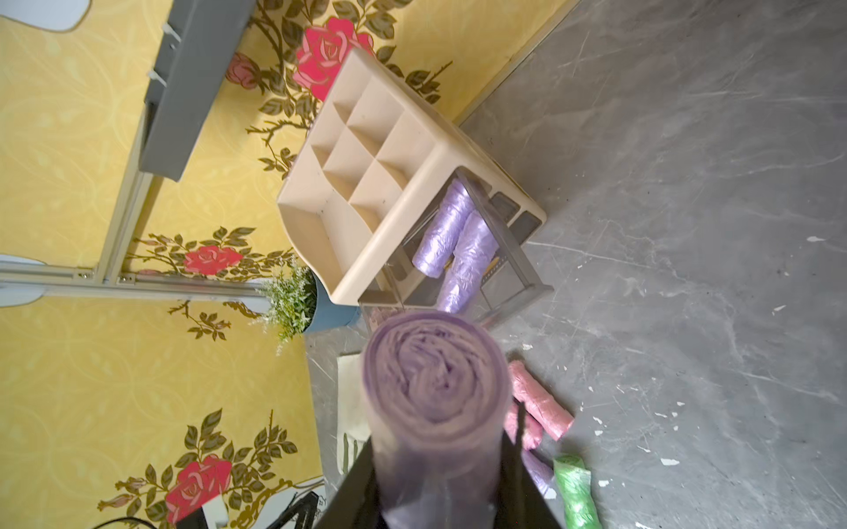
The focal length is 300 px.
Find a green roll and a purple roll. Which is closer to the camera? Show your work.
Green roll: pixel (569, 467), depth ≈ 35.9 cm
Purple roll: pixel (436, 384), depth ≈ 6.6 cm
Compare the depths: 6.6 < 35.9
Closer to the camera: purple roll
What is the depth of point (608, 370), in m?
0.376
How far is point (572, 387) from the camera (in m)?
0.399
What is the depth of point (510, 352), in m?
0.460
